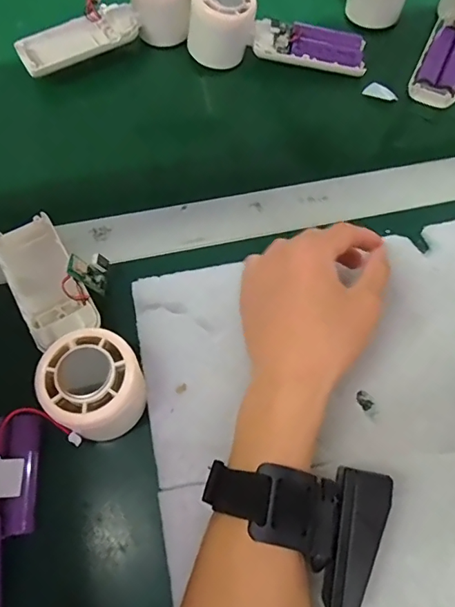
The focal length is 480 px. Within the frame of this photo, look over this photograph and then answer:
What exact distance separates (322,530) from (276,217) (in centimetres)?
22.5

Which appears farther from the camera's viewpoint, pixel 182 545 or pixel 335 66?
pixel 335 66

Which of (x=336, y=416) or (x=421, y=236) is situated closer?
(x=336, y=416)

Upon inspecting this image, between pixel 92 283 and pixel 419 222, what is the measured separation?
25.2cm

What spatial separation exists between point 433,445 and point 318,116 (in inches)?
15.37

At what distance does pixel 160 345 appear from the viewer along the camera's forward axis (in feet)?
1.044

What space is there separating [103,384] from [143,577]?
12.9 cm

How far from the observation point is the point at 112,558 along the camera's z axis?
0.295 m

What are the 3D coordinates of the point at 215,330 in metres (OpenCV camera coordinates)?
(-0.008, 0.018, 0.321)

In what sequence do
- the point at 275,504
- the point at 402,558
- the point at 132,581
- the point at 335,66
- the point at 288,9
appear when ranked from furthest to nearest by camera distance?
1. the point at 288,9
2. the point at 335,66
3. the point at 132,581
4. the point at 402,558
5. the point at 275,504

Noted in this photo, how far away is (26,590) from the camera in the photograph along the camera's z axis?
27.0 centimetres

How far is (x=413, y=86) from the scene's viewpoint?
0.424 m

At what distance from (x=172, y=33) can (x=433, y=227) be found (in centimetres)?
29.5

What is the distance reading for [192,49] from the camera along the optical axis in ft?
1.418

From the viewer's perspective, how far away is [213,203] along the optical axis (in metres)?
0.379

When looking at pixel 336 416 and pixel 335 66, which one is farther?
pixel 335 66

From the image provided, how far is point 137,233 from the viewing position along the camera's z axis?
366 millimetres

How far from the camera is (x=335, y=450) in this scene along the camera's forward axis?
292 millimetres

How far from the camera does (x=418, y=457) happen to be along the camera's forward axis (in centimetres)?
29.2

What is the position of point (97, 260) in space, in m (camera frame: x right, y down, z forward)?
(-0.088, -0.029, 0.321)

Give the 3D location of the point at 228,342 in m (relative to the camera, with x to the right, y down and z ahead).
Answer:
(0.000, 0.026, 0.317)

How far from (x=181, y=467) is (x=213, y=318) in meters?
0.097

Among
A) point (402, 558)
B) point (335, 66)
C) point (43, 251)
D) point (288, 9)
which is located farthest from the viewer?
point (288, 9)
